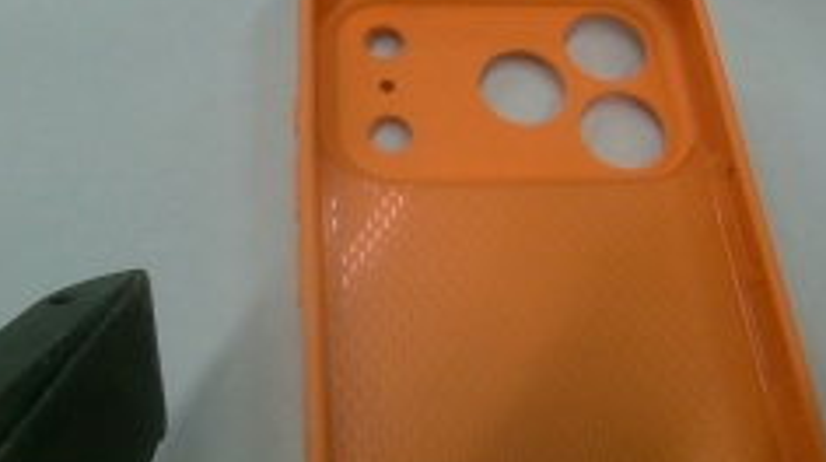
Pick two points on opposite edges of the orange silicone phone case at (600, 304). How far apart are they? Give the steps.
Actual size ≈ 7.8 cm
Edges: (302, 311), (785, 301)
Size in the image = sqrt((785 - 302)^2 + (311 - 301)^2) = 483 px
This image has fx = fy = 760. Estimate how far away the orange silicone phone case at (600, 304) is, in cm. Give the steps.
Distance = focal length * actual size / size in the image = 760 * 7.8 / 483 = 12.3 cm
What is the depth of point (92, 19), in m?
0.144
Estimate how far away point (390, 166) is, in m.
0.133
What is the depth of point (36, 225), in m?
0.124
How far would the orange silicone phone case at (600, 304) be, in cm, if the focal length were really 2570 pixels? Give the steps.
Distance = focal length * actual size / size in the image = 2570 * 7.8 / 483 = 41.5 cm
